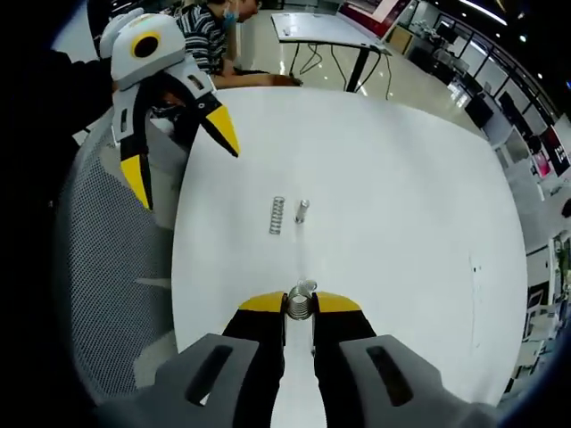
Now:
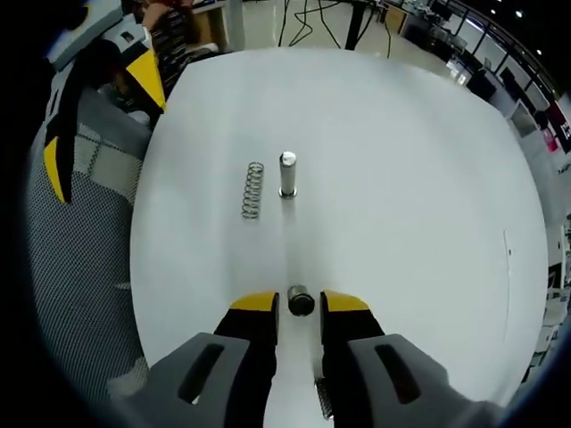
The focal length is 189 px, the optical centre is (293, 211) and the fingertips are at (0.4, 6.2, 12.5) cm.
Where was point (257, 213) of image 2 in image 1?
[279, 231]
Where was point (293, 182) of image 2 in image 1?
[305, 213]
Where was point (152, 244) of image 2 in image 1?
[195, 251]
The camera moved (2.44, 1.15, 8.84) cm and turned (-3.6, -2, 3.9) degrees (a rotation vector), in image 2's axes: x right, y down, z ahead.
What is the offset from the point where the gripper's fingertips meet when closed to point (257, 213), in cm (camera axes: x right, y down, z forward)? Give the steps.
In image 1: (279, 231)
Lens distortion: small
With the camera's turn undone = (279, 231) rotated by (3.6, 2, -3.9) degrees = (287, 220)
Shift in x = 287 - 257 = 30 px
Pixels from centre = 287 - 293 = -6 px
Depth = (focal length * move right - pixels from centre * move ahead) / shift = (189 * 2.44 - (-6) * 8.84) / 30 = (461.16 - (-53.04)) / 30 = 514.2 / 30 = 17.1 cm
Right of the camera = (x - centre x) * depth / focal length = (257 - 293) * 17.1 / 189 = -3.3 cm
Down from the camera = (y - centre y) * depth / focal length = (213 - 211) * 17.1 / 189 = 0.2 cm
Offset = (right, down, depth) - fingertips = (-3.3, 0.2, 17.1) - (0.4, 6.2, 12.5) = (-3.7, -6.0, 4.6) cm
Is that point where the fingertips would close? no
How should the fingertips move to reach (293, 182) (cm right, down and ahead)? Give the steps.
In image 1: (305, 213)
Lens distortion: small
With the camera's turn undone = (305, 213) rotated by (3.6, 2, -3.9) degrees = (311, 200)
Shift in x = 311 - 293 = 18 px
Pixels from centre = 311 - 293 = 18 px
Depth = (focal length * move right - pixels from centre * move ahead) / shift = (189 * 2.44 - 18 * 8.84) / 18 = (461.16 - 159.12) / 18 = 302.04 / 18 = 16.8 cm
Right of the camera = (x - centre x) * depth / focal length = (293 - 293) * 16.8 / 189 = 0.0 cm
Down from the camera = (y - centre y) * depth / focal length = (182 - 211) * 16.8 / 189 = -2.6 cm
Offset = (right, down, depth) - fingertips = (0.0, -2.6, 16.8) - (0.4, 6.2, 12.5) = (-0.4, -8.8, 4.3) cm
Is that point where the fingertips would close? no
